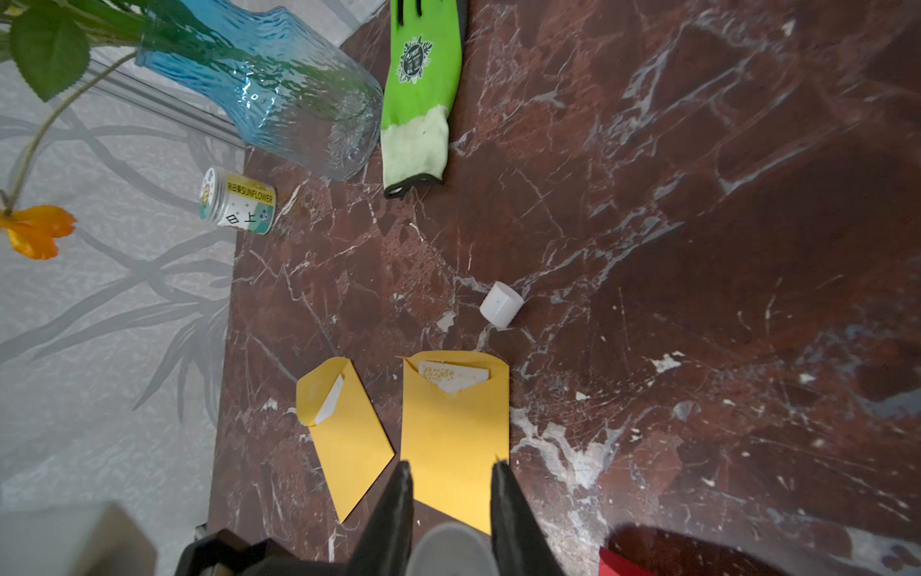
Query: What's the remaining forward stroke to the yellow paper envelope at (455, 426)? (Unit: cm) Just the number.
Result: 12.2
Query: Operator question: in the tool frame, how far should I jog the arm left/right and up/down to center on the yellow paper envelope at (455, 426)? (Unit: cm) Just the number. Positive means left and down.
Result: [-0.4, 11.7]
